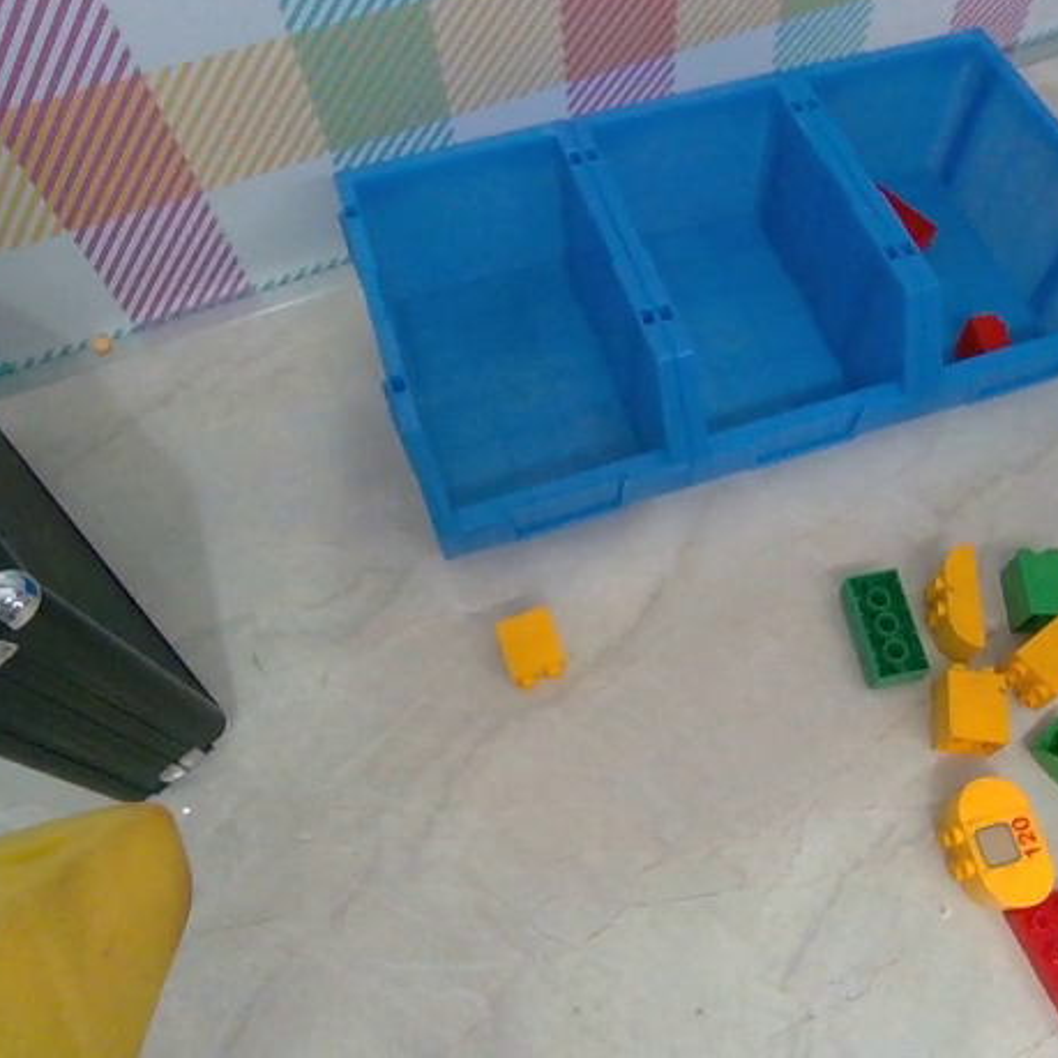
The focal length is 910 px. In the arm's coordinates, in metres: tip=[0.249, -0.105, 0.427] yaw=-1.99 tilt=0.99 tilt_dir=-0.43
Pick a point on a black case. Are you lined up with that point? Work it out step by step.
Black case: pixel (44, 621)
Where the gripper would land, going straight down: (622, 1000)
Offset right in the image: about -0.217 m
Offset up in the image: about 0.118 m
Image right, in the arm's axes = (cos(yaw), sin(yaw)) = (cos(-1.99), sin(-1.99)) = (-0.407, -0.913)
Image up, in the arm's axes = (-sin(yaw), cos(yaw)) = (0.913, -0.407)
Move = offset right * image right + offset up * image up = -0.217 * (-0.407, -0.913) + 0.118 * (0.913, -0.407) = (0.196, 0.150) m
Target = tip + move = (0.249, -0.105) + (0.196, 0.150) = (0.445, 0.045) m
Length of the move = sqrt(0.196^2 + 0.150^2) = 0.247 m
Lined up (within 0.02 m)? 0.247 >= 0.02, so no
